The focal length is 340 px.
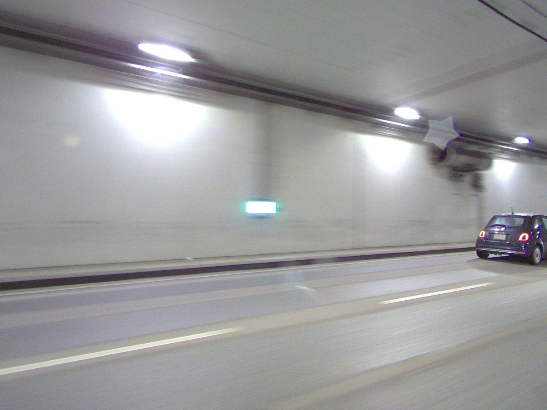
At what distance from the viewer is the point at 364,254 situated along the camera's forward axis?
10.3m

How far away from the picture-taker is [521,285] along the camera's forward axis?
6982 millimetres

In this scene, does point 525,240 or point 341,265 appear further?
point 525,240

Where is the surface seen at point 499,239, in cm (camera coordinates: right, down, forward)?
(647, 96, 983)

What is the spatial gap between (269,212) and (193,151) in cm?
283

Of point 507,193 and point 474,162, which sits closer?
point 474,162

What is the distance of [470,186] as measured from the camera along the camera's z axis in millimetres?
15876

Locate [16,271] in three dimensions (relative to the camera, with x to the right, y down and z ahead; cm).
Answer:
(-525, 130, 672)

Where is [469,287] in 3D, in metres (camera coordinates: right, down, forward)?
(3.84, 1.56, 6.71)

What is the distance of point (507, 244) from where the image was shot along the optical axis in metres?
9.47

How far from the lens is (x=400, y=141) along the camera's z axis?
1329 cm

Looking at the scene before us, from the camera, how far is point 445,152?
578 inches

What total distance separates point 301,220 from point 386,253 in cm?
293

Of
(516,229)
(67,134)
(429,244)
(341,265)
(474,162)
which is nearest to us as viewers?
(67,134)

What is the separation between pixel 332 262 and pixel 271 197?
8.33 ft

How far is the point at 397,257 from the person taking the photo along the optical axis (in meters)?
10.7

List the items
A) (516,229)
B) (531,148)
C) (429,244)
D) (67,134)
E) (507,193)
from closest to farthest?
(67,134) → (516,229) → (429,244) → (507,193) → (531,148)

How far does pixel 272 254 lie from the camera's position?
9823 mm

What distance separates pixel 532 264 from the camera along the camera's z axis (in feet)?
31.4

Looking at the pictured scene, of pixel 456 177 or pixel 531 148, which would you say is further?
pixel 531 148

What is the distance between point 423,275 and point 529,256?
5.89 m

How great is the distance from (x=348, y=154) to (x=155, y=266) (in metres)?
7.39

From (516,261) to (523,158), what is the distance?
37.3 ft
